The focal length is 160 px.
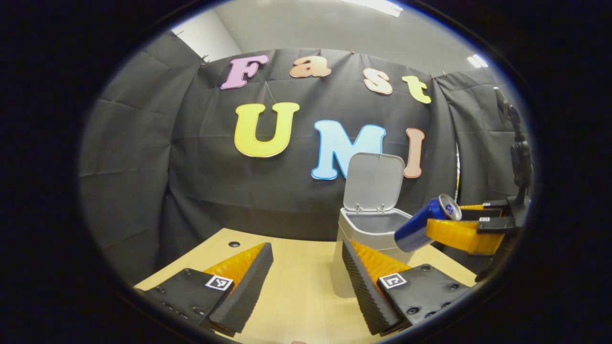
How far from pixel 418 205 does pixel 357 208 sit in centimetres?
62.5

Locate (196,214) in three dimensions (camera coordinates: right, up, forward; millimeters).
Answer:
(-719, -292, 808)

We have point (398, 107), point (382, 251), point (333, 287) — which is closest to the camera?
point (382, 251)

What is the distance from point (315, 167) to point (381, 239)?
52.8 cm

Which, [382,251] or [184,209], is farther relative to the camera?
[184,209]

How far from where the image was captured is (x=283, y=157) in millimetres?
754

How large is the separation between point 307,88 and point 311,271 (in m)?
1.030

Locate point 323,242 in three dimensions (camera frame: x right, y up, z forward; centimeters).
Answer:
(11.0, -41.8, 76.7)

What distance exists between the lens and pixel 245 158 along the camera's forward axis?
2.487 ft

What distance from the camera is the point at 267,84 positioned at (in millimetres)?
749

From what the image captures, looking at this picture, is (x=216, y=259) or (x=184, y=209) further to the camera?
(x=184, y=209)

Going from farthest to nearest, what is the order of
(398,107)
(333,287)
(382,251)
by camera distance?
(398,107), (333,287), (382,251)

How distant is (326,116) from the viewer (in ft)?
2.446

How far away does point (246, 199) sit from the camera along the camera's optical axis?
0.781 metres

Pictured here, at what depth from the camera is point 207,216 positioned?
31.78 inches

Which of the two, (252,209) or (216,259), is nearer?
(216,259)

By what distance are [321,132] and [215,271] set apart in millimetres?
748

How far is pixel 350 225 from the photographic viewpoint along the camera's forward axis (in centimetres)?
35.1

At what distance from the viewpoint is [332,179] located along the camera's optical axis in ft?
2.476

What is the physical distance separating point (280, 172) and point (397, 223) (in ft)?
1.924

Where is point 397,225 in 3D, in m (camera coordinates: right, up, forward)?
(0.327, -0.196, 0.436)

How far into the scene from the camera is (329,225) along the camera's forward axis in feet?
2.557

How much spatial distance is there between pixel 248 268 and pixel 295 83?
0.957 meters
